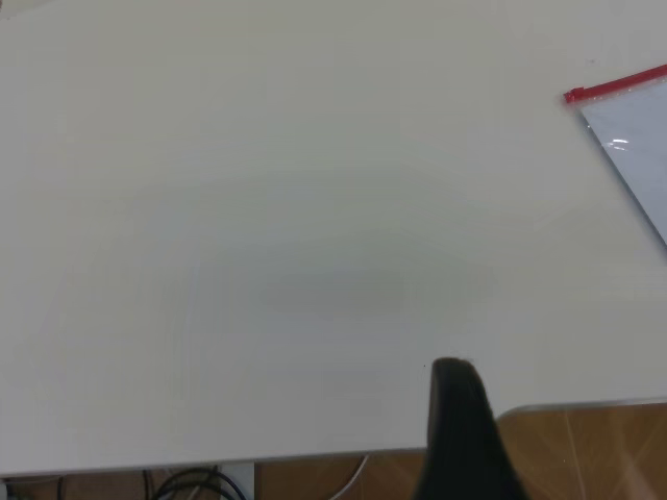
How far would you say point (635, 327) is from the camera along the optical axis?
48.2 cm

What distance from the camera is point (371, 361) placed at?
0.47m

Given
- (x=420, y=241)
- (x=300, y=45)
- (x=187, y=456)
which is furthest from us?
(x=300, y=45)

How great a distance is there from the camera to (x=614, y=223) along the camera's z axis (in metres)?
0.52

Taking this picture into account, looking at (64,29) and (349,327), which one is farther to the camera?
(64,29)

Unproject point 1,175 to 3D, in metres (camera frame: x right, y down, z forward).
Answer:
(-0.284, -0.069, 0.540)

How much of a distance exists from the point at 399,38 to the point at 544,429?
839 mm

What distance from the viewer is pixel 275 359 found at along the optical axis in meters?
0.47

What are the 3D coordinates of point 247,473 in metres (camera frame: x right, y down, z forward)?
(-0.162, 0.377, 1.118)

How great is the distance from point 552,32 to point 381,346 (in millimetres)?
350

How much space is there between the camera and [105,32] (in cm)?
60.8

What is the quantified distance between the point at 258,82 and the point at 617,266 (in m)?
0.34

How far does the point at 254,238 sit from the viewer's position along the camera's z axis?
51.5 centimetres

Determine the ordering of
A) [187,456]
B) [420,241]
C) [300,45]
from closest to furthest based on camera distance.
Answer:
[187,456]
[420,241]
[300,45]

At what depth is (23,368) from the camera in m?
0.47

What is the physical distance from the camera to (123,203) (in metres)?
0.53

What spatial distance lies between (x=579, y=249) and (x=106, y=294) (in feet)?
1.22

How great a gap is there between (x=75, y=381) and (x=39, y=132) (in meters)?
0.23

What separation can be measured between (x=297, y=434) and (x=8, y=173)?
329 mm

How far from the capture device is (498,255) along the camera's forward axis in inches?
19.99

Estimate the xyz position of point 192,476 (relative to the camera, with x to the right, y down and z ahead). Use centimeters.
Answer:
(-25.7, 38.1, 111.7)

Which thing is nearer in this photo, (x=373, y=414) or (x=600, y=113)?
(x=373, y=414)

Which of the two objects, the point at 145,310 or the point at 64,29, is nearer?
the point at 145,310
